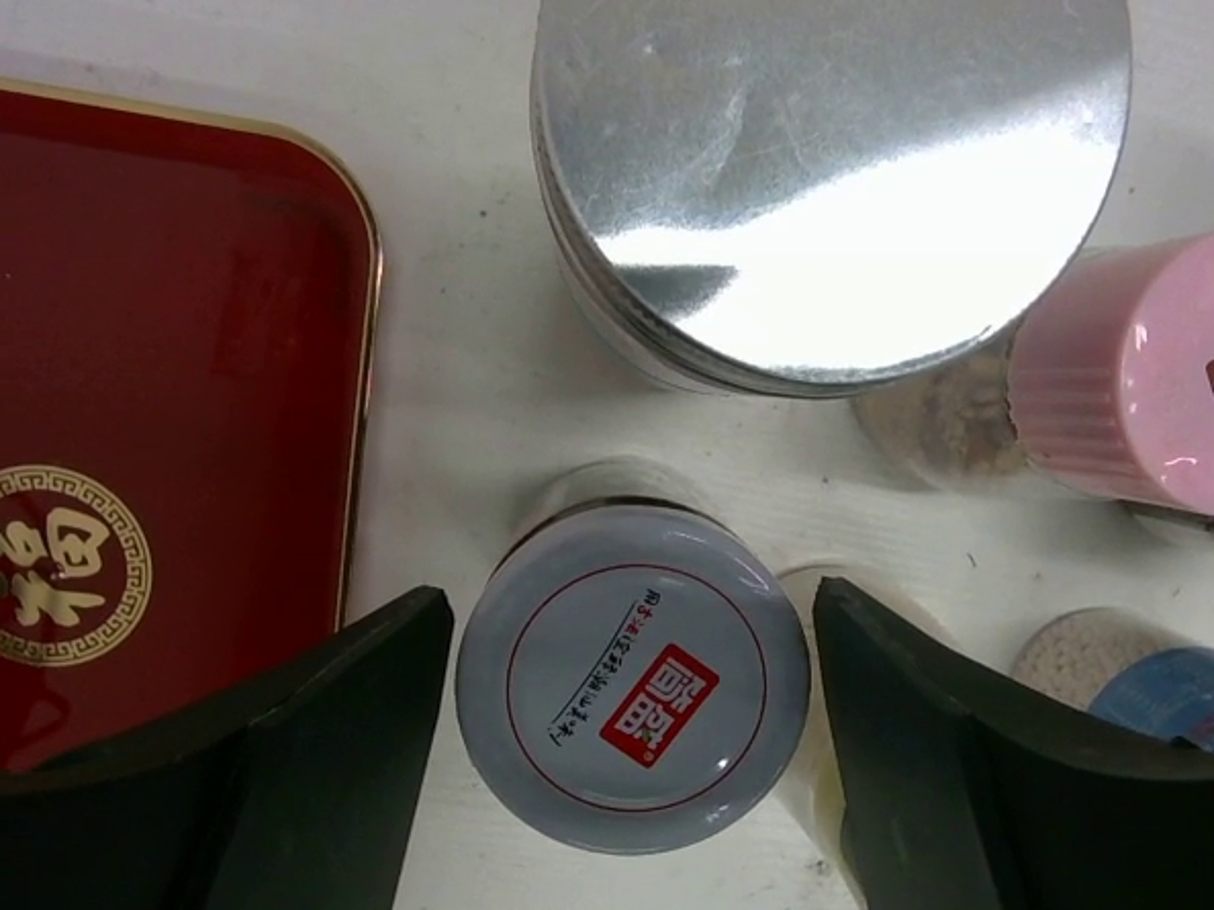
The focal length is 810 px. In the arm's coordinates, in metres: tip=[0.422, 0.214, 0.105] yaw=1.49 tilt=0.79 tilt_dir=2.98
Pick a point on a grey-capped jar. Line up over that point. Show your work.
Grey-capped jar: at (632, 677)
Spot straight below the gripper: (630, 602)
Gap right in the image ≈ 0.000 m
Gap up in the image ≈ -0.010 m
Image right, in the arm's axes = (cos(yaw), sin(yaw)) = (cos(1.49), sin(1.49)) = (0.081, 0.997)
Image up, in the arm's axes = (-sin(yaw), cos(yaw)) = (-0.997, 0.081)
Move = gap right * image right + gap up * image up = 0.000 * (0.081, 0.997) + (-0.010) * (-0.997, 0.081) = (0.010, -0.001) m
Target = tip + move = (0.422, 0.214) + (0.010, -0.001) = (0.432, 0.213) m
Length of the move = sqrt(0.010^2 + (-0.001)^2) = 0.010 m
Lined up before the move (within 0.02 m)? 0.010 < 0.02, so yes
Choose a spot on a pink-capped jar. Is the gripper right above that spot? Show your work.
Pink-capped jar: at (1176, 369)
Spot straight below the gripper: (630, 602)
Gap right in the image ≈ 0.085 m
Gap up in the image ≈ 0.040 m
Image right, in the arm's axes = (cos(yaw), sin(yaw)) = (cos(1.49), sin(1.49)) = (0.081, 0.997)
Image up, in the arm's axes = (-sin(yaw), cos(yaw)) = (-0.997, 0.081)
Move = gap right * image right + gap up * image up = 0.085 * (0.081, 0.997) + 0.040 * (-0.997, 0.081) = (-0.033, 0.088) m
Target = tip + move = (0.422, 0.214) + (-0.033, 0.088) = (0.389, 0.302) m
Length of the move = sqrt((-0.033)^2 + 0.088^2) = 0.094 m
Lined up (within 0.02 m)? 0.094 >= 0.02, so no
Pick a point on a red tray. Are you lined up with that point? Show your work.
Red tray: at (166, 369)
Spot straight below the gripper: (630, 602)
Gap right in the image ≈ -0.118 m
Gap up in the image ≈ 0.050 m
Image right, in the arm's axes = (cos(yaw), sin(yaw)) = (cos(1.49), sin(1.49)) = (0.081, 0.997)
Image up, in the arm's axes = (-sin(yaw), cos(yaw)) = (-0.997, 0.081)
Move = gap right * image right + gap up * image up = -0.118 * (0.081, 0.997) + 0.050 * (-0.997, 0.081) = (-0.059, -0.114) m
Target = tip + move = (0.422, 0.214) + (-0.059, -0.114) = (0.363, 0.100) m
Length of the move = sqrt((-0.059)^2 + (-0.114)^2) = 0.128 m
Lined up (within 0.02 m)? 0.128 >= 0.02, so no
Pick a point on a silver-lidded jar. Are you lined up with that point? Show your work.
Silver-lidded jar: at (828, 187)
Spot straight below the gripper: (630, 602)
Gap right in the image ≈ 0.017 m
Gap up in the image ≈ 0.054 m
Image right, in the arm's axes = (cos(yaw), sin(yaw)) = (cos(1.49), sin(1.49)) = (0.081, 0.997)
Image up, in the arm's axes = (-sin(yaw), cos(yaw)) = (-0.997, 0.081)
Move = gap right * image right + gap up * image up = 0.017 * (0.081, 0.997) + 0.054 * (-0.997, 0.081) = (-0.052, 0.021) m
Target = tip + move = (0.422, 0.214) + (-0.052, 0.021) = (0.370, 0.235) m
Length of the move = sqrt((-0.052)^2 + 0.021^2) = 0.056 m
Lined up (within 0.02 m)? 0.056 >= 0.02, so no
